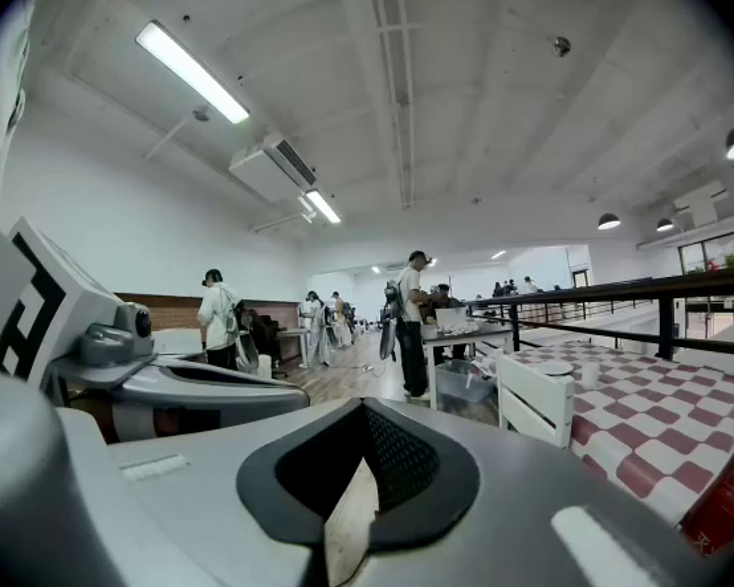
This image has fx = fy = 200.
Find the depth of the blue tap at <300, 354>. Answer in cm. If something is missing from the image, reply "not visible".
not visible

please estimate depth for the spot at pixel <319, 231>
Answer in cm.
Approx. 485cm.

